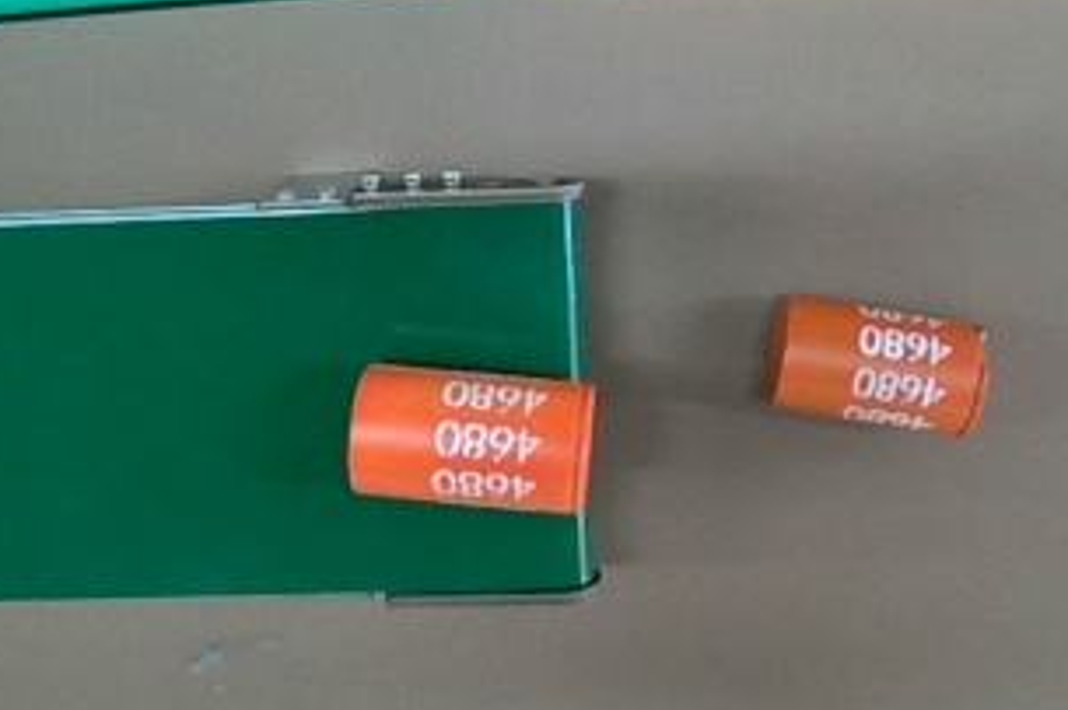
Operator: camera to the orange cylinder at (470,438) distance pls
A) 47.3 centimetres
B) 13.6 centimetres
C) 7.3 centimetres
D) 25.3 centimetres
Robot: A)
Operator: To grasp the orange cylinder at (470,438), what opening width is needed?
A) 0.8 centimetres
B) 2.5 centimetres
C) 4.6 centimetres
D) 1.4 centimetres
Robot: C)
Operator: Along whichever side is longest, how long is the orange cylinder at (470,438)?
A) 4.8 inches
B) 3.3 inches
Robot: B)
